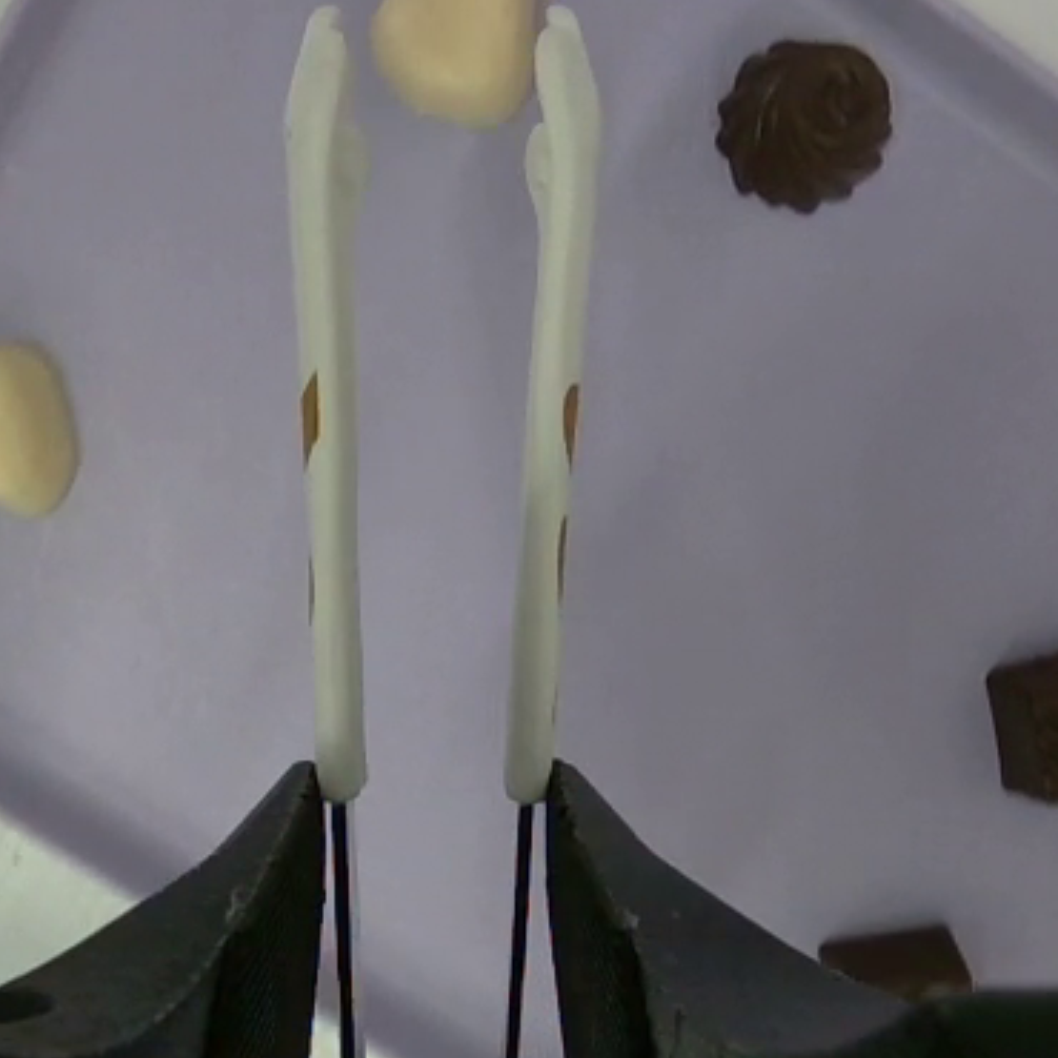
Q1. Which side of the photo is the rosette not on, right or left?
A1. left

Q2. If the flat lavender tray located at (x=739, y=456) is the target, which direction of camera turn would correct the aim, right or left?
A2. right

